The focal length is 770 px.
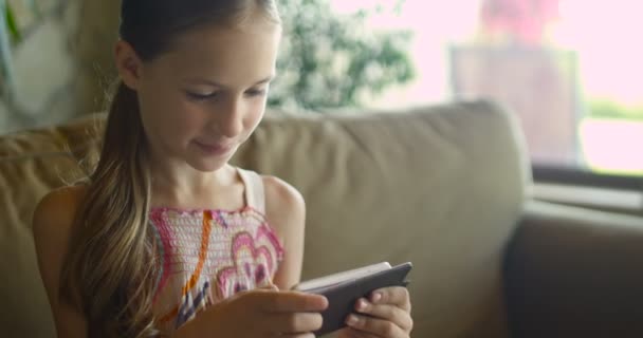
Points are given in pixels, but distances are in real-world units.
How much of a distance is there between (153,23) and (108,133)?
22cm

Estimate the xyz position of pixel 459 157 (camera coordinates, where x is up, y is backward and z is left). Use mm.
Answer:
(24, -1679, -301)

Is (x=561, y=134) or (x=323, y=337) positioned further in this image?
(x=561, y=134)

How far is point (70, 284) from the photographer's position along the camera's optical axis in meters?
1.04

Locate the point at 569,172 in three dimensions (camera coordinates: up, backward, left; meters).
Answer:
(-0.01, -2.56, -0.83)

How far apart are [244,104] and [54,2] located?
164 cm

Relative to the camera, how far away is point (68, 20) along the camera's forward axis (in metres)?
2.46

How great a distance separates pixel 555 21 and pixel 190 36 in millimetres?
1836

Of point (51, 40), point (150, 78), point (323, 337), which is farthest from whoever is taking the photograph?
point (51, 40)

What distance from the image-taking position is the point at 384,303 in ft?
3.28

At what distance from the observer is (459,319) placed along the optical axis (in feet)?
5.43

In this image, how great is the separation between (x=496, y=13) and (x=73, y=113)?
4.80ft

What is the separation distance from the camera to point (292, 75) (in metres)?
2.40

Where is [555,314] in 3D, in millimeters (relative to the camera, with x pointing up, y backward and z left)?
(-311, -1645, -501)

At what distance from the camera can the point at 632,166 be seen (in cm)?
246

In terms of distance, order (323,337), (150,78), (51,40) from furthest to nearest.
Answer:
1. (51,40)
2. (323,337)
3. (150,78)

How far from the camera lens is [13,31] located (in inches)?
77.2

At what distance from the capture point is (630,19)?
237cm

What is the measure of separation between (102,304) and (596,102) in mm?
1908

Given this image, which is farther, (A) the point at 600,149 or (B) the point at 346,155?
(A) the point at 600,149

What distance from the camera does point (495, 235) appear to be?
1684 millimetres

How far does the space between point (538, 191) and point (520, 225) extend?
2.24 feet
